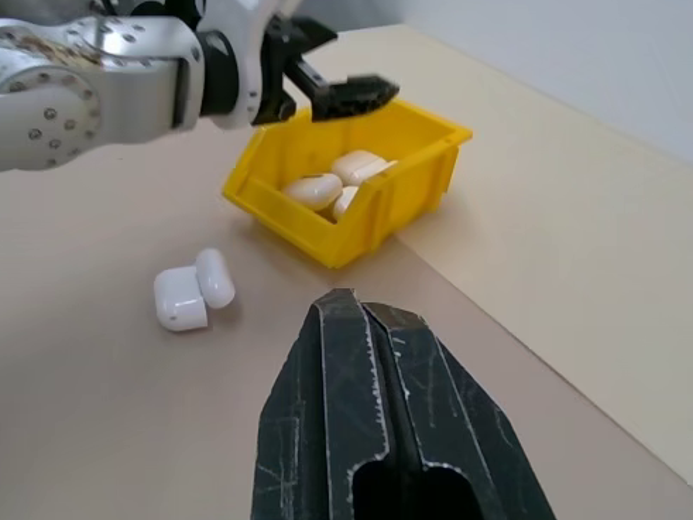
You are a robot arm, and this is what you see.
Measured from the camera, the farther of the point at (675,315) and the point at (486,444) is the point at (675,315).
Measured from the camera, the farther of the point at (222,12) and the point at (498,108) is the point at (498,108).
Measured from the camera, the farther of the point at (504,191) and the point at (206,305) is the point at (504,191).
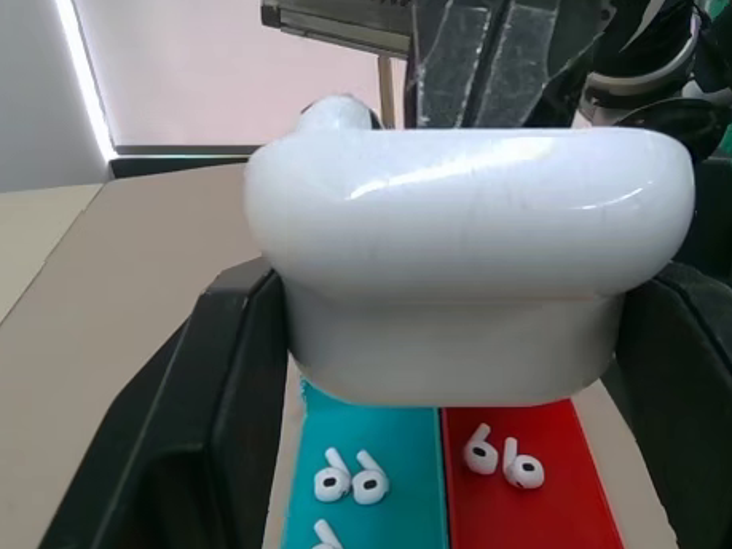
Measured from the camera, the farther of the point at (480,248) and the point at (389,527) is the point at (389,527).
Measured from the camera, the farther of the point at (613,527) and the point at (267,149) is the point at (613,527).
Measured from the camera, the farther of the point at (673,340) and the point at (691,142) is the point at (691,142).
